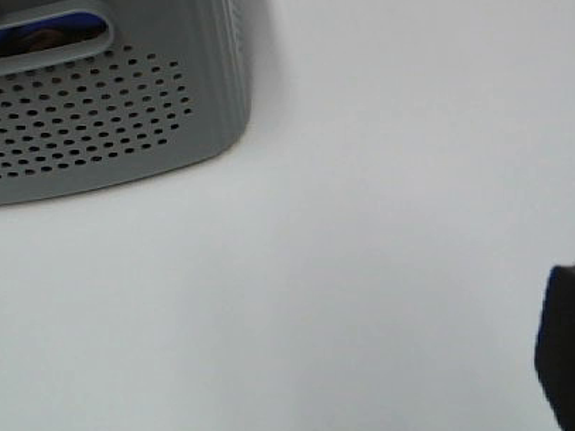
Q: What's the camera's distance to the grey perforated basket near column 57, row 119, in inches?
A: Roughly 15.3 in from the viewpoint.
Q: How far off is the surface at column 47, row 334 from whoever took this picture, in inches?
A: The depth is 16.0 in.
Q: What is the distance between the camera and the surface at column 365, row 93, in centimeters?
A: About 48.6 cm from the camera.
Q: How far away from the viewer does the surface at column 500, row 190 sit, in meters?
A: It's roughly 0.433 m from the lens.
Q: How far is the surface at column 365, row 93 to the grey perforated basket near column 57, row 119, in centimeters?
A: It's about 21.1 cm.
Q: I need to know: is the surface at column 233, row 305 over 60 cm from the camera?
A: nope
